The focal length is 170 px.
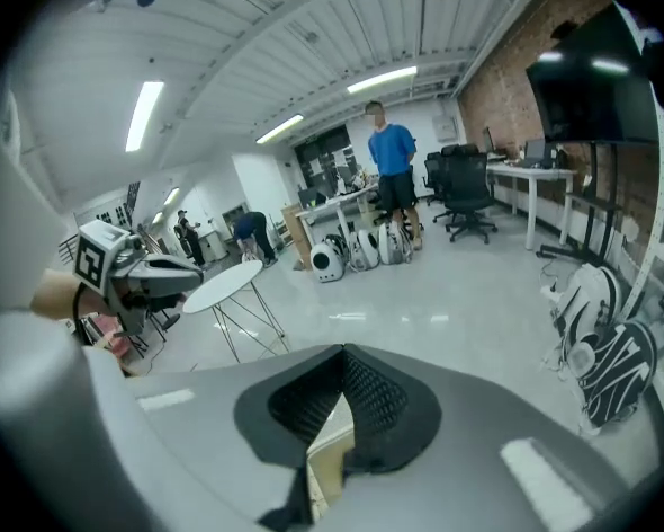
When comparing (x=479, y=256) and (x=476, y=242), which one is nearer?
(x=479, y=256)

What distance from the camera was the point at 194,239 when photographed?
380.0cm

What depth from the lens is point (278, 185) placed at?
13.786 ft

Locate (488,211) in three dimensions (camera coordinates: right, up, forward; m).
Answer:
(2.447, 0.846, 1.953)

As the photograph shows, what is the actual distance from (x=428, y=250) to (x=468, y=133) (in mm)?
3615

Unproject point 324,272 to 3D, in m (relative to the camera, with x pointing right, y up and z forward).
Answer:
(-0.079, -0.066, 1.794)

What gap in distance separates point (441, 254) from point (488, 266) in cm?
51.6

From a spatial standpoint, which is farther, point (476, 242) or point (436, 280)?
point (476, 242)

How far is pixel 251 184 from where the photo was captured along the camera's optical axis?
11.449ft

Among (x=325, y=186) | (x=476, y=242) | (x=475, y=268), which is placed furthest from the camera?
(x=325, y=186)

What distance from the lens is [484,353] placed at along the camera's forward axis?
0.650 metres

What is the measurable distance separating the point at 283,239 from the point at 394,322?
3.449 meters

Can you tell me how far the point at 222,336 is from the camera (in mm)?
1514

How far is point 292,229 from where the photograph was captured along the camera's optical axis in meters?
2.099

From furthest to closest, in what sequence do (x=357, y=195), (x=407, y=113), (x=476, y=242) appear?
(x=407, y=113)
(x=357, y=195)
(x=476, y=242)

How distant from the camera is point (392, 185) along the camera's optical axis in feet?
5.488

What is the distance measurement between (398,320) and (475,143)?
423.6cm

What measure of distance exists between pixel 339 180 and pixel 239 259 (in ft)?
9.796

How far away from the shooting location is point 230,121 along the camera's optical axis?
235.2 centimetres

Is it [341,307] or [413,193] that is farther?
[413,193]

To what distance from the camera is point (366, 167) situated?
4133 millimetres

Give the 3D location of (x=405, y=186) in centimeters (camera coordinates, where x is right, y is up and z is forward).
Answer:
(77.1, 83.8, 157.9)

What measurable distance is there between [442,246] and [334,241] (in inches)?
50.56
